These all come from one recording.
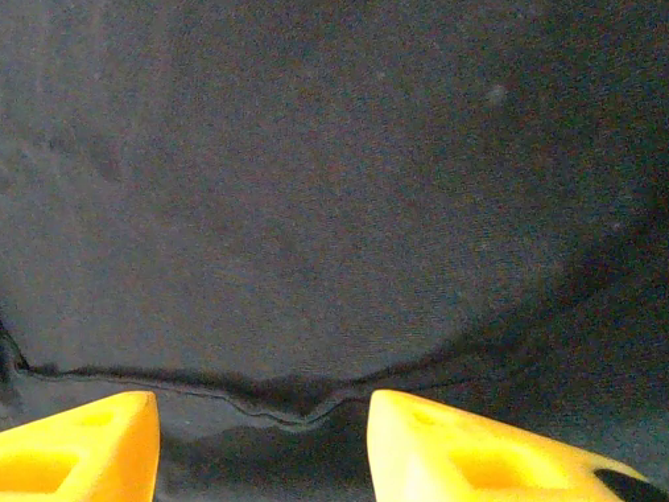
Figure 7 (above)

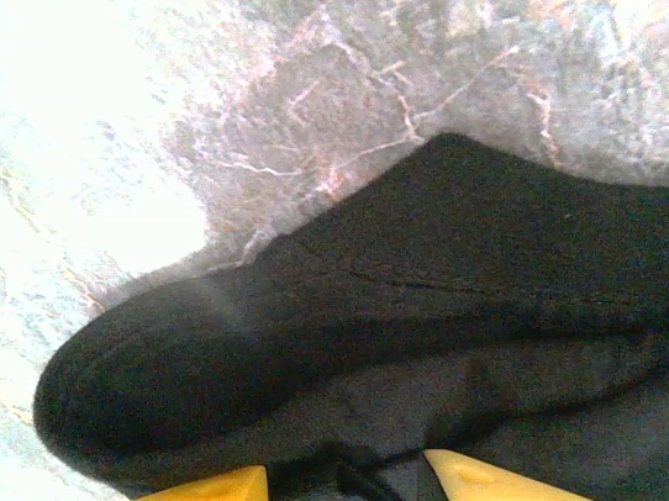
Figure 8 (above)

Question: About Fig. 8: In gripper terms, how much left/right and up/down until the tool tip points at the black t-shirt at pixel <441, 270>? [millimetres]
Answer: 16 mm right, 41 mm up

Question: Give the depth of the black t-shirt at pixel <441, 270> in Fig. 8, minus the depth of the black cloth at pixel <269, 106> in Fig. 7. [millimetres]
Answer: -64 mm

